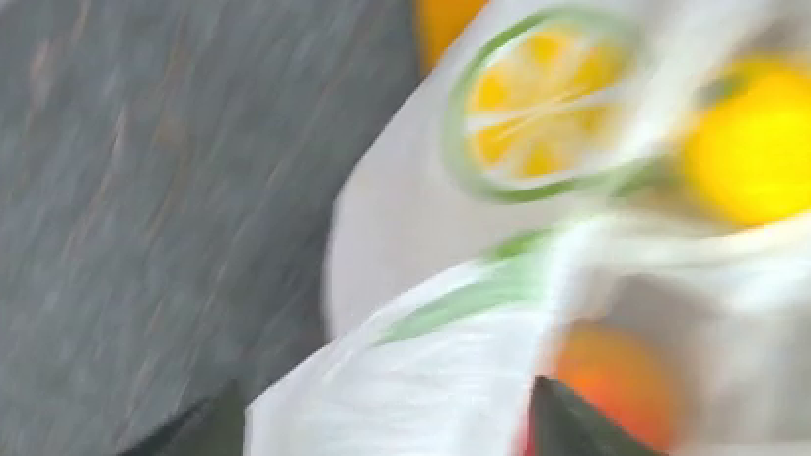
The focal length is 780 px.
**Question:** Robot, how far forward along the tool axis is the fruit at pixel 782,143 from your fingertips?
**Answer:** 9.5 centimetres.

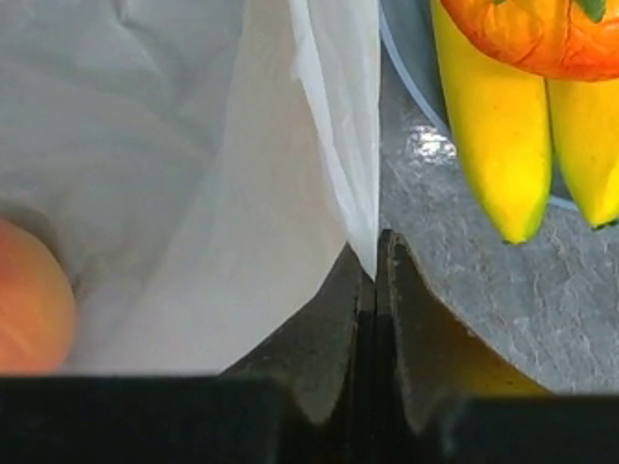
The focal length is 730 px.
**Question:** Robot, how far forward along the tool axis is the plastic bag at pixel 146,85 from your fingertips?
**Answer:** 11.5 centimetres.

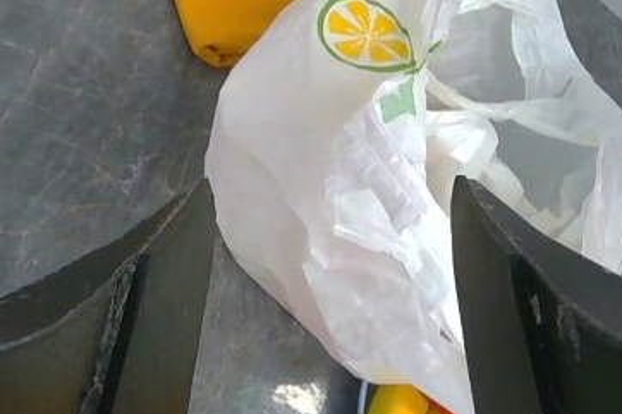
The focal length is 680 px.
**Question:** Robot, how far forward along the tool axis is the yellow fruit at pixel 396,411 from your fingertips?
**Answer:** 4.5 centimetres.

